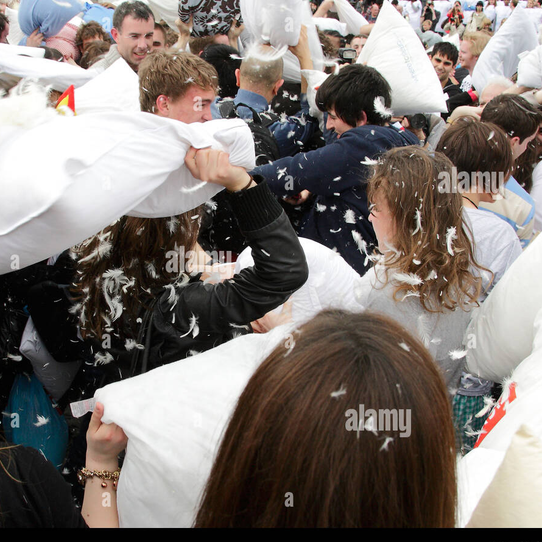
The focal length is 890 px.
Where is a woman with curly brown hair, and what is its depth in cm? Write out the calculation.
Location: (422, 255)
Endpoints: (403, 148), (450, 388)
Apparent span = √((450 − 403)² + (388 − 148)²) = 245 px
True span ≈ 59.5 cm
Depth = focal length × true span ÷ apparent span = 890 × 59.5 ÷ 245 = 216.1 cm
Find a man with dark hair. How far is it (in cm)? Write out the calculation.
Location: (341, 162)
Endpoints: (324, 243), (363, 66)
Apparent span = √((363 − 324)² + (243 − 66)²) = 181 px
True span ≈ 58.5 cm
Depth = focal length × true span ÷ apparent span = 890 × 58.5 ÷ 181 = 287.7 cm
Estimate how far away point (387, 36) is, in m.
3.649
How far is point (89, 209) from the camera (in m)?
1.667
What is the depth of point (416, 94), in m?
3.471
